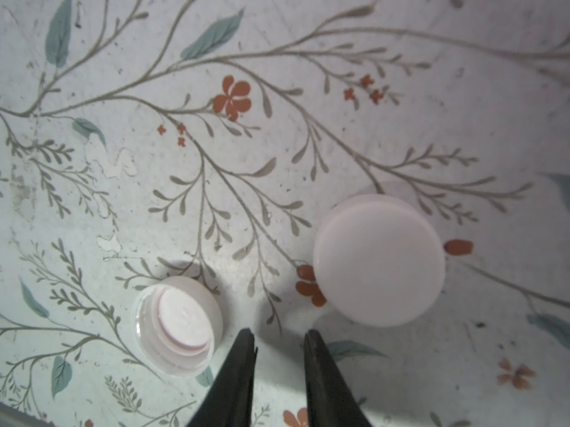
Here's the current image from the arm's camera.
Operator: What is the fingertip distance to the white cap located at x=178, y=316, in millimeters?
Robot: 51
